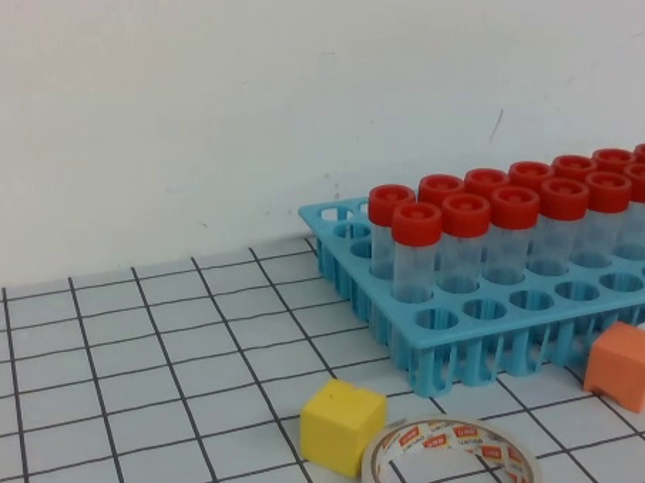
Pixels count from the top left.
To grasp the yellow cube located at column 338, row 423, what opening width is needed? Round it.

0.04 meters

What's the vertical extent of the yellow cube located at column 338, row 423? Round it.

0.04 meters

